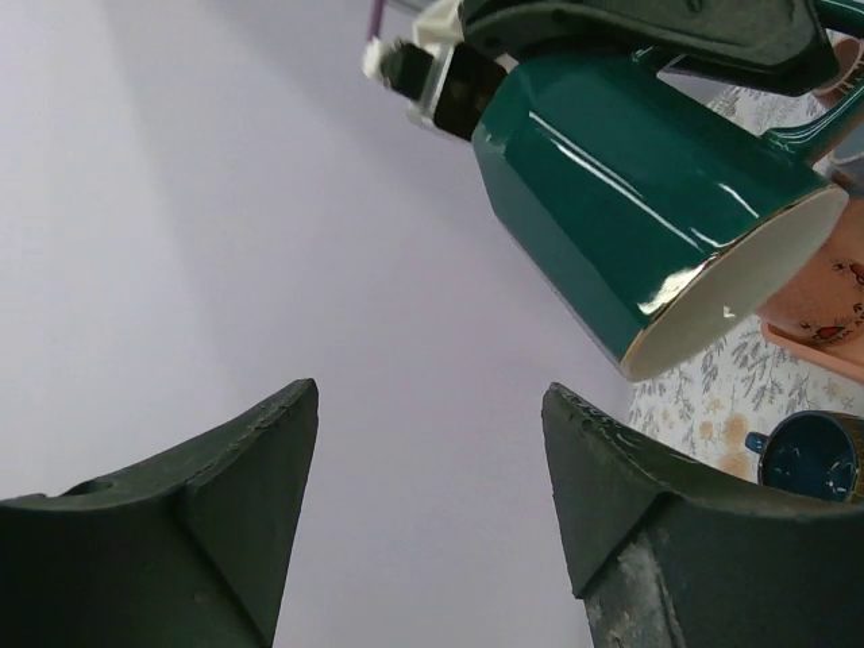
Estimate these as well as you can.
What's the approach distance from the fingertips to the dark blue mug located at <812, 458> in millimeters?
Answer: 94 millimetres
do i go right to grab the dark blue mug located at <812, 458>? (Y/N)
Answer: Y
